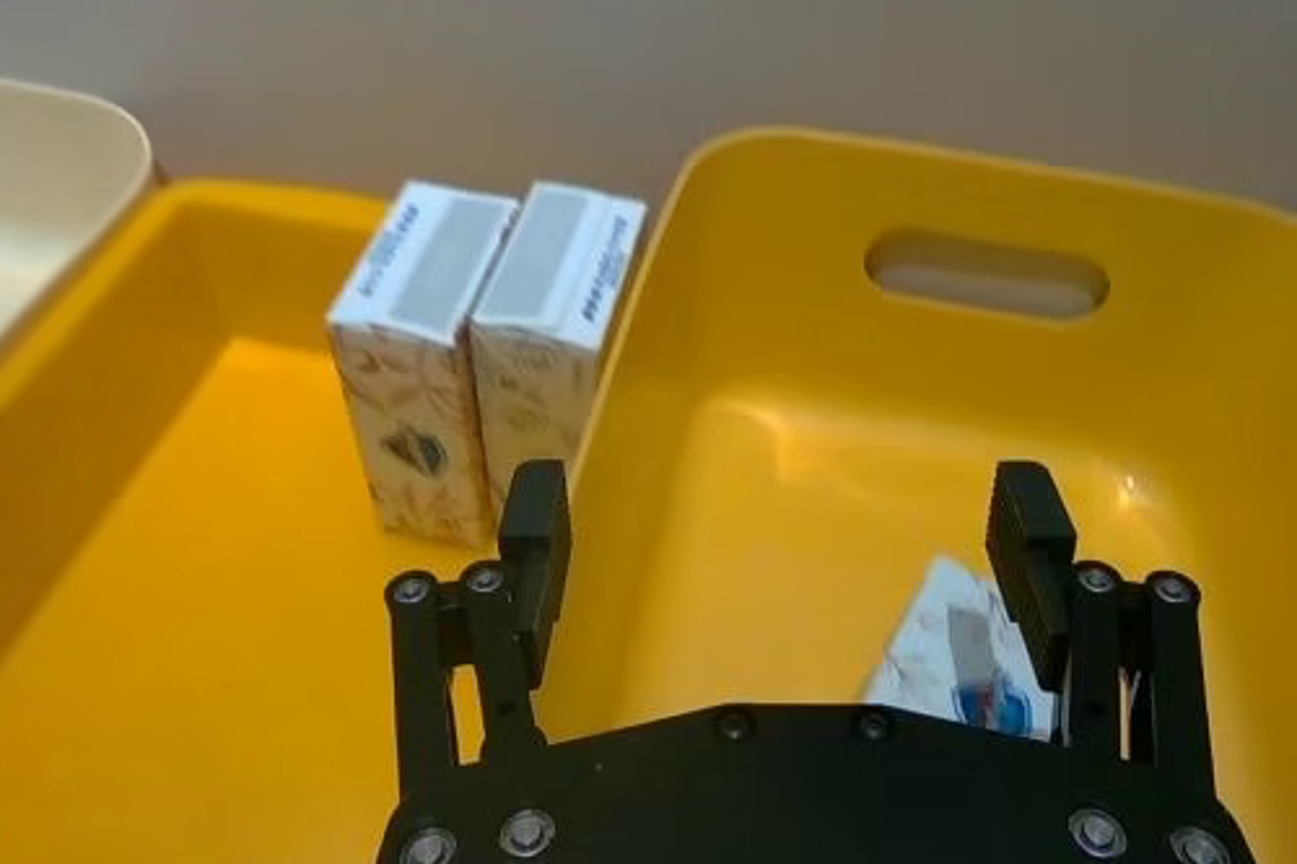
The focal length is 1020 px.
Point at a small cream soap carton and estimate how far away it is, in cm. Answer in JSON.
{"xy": [408, 297], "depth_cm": 27.0}
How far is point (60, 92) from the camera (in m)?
0.361
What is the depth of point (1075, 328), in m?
0.345
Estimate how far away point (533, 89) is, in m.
0.329
